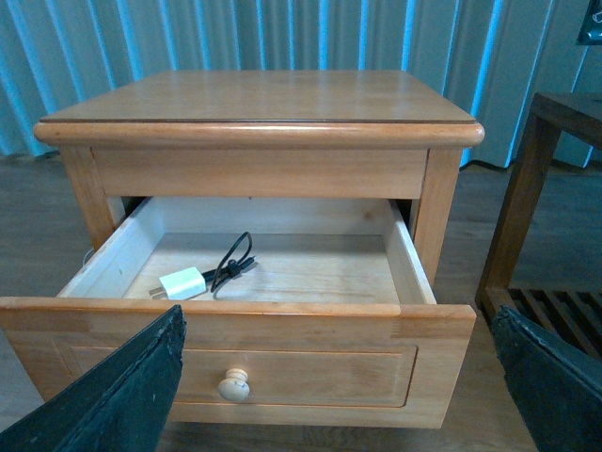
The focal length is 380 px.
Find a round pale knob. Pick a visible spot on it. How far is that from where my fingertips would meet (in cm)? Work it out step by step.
Where the fingertips would meet: at (330, 314), depth ≈ 10.0 cm
Round pale knob: at (233, 384), depth ≈ 29.8 cm
Ahead = object depth - fingertip depth = 29.8 - 10.0 = 19.8 cm
Right of the fingertips ≈ -6.2 cm
Down from the fingertips ≈ 10.0 cm
Total distance = √(ahead² + right² + down²) = √(19.8² + (-6.2)² + 10.0²) = 23.0 cm
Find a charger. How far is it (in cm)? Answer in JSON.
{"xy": [182, 282], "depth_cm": 44.3}
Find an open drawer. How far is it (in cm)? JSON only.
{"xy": [311, 353], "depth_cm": 30.0}
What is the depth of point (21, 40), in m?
1.455
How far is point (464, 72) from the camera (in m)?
1.433
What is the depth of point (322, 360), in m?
0.304
